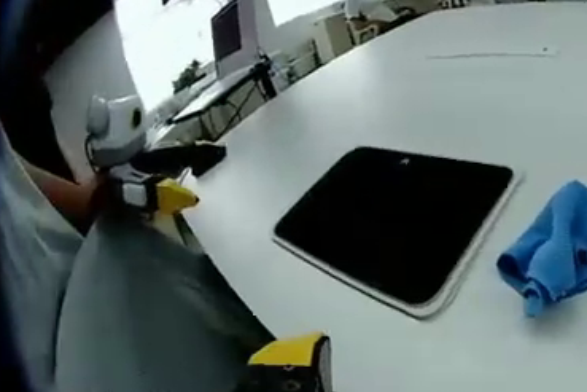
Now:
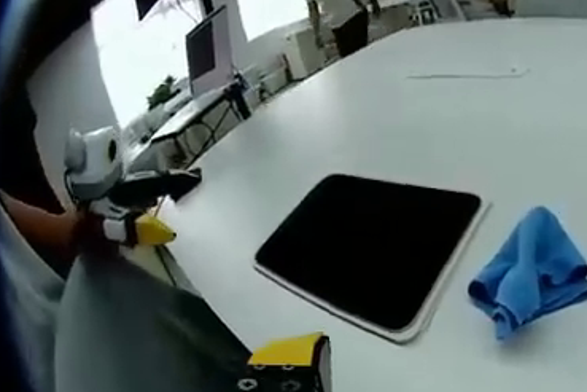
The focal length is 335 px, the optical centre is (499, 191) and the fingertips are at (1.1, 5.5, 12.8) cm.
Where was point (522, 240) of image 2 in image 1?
[557, 214]
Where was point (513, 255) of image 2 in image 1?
[547, 229]
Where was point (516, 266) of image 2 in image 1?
[550, 240]
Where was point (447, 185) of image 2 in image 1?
[479, 158]
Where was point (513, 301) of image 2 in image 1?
[546, 277]
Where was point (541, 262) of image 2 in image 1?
[577, 236]
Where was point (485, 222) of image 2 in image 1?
[516, 196]
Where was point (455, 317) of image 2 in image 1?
[482, 292]
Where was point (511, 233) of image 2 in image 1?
[545, 206]
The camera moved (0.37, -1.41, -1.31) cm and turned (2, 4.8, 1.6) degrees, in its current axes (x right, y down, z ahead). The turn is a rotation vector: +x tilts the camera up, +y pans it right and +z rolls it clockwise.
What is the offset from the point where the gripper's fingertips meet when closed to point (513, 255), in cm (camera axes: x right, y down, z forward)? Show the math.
In image 1: (547, 229)
Lens distortion: too large to triangulate
Depth ≈ 25.1 cm
Right of the camera = (x − centre x) × depth / focal length = (513 − 499) × 25.1 / 335 = 1.0 cm
Down from the camera = (y − centre y) × depth / focal length = (255 − 191) × 25.1 / 335 = 4.8 cm
From the fingertips = (right, down, depth) − fingertips = (1.0, 4.8, 25.1) − (1.1, 5.5, 12.8) = (-0.1, -0.7, 12.3) cm
Would the fingertips close on that exact spot? no
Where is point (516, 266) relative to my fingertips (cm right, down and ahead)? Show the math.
In image 1: (550, 240)
Lens distortion: too large to triangulate
Depth ≈ 23.5 cm
Right of the camera = (x − centre x) × depth / focal length = (516 − 499) × 23.5 / 335 = 1.2 cm
Down from the camera = (y − centre y) × depth / focal length = (266 − 191) × 23.5 / 335 = 5.3 cm
From the fingertips = (right, down, depth) − fingertips = (1.2, 5.3, 23.5) − (1.1, 5.5, 12.8) = (0.1, -0.2, 10.7) cm
Would the fingertips close on that exact spot? no
